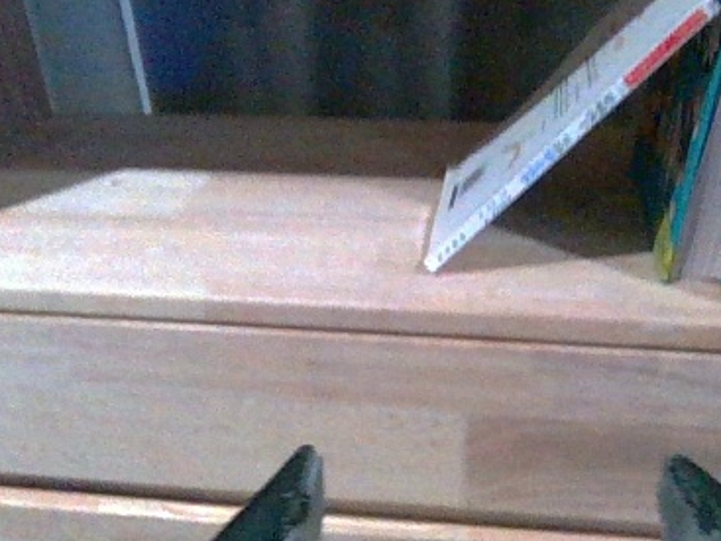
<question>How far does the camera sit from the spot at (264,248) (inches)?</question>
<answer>19.3 inches</answer>
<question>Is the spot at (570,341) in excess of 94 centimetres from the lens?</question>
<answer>No</answer>
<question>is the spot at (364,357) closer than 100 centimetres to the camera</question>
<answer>Yes</answer>
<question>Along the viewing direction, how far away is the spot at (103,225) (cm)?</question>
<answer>52.8 centimetres</answer>
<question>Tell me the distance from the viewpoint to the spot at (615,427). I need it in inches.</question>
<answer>17.1 inches</answer>
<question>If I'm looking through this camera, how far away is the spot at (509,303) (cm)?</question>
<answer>41.9 centimetres</answer>
